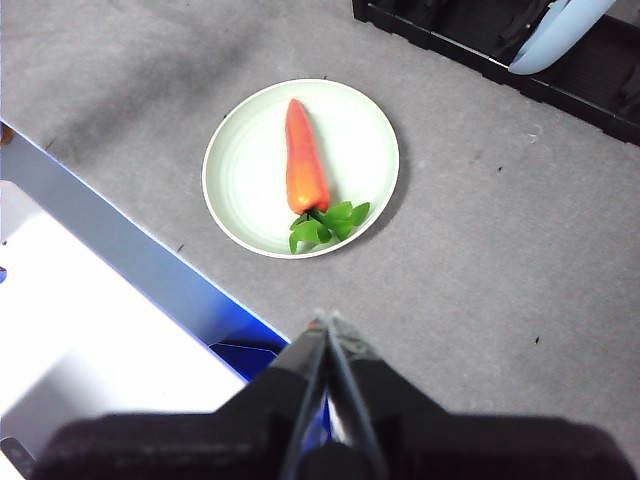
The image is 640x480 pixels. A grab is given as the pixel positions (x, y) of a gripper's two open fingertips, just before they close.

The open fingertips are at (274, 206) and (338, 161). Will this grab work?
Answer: Yes

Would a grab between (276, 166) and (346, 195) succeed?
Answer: Yes

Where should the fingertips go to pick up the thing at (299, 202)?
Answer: [[277, 178], [330, 159]]

